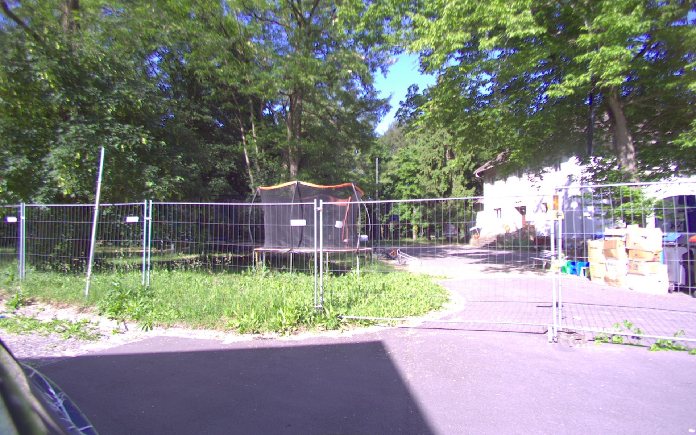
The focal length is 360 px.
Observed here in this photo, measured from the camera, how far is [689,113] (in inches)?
467

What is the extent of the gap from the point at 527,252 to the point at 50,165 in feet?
82.4

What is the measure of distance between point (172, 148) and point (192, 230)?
2.30m

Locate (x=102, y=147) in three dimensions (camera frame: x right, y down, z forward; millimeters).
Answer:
(-5244, -1461, 7903)

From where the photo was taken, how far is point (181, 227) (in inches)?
384

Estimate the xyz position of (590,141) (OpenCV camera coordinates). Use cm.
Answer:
(995, -292, 1452)

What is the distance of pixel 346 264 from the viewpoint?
1477cm

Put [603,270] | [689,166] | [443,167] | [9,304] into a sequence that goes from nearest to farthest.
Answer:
[9,304], [603,270], [689,166], [443,167]

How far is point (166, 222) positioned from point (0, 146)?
153 inches

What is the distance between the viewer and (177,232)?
10130 millimetres

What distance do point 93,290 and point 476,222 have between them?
129 feet

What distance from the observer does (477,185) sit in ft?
153

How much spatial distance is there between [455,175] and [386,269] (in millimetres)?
26383

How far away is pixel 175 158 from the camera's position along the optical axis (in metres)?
10.6

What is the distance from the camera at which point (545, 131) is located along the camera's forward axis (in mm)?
13500

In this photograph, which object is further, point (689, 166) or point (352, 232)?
point (689, 166)

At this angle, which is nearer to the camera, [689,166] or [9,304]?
[9,304]

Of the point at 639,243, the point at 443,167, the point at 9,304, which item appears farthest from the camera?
the point at 443,167

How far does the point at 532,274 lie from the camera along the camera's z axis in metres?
12.4

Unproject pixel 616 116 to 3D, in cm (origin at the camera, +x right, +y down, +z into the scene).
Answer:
(834, -296, 1103)

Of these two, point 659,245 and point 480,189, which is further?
point 480,189

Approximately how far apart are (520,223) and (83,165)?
107ft

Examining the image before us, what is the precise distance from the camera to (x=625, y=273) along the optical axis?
30.6ft
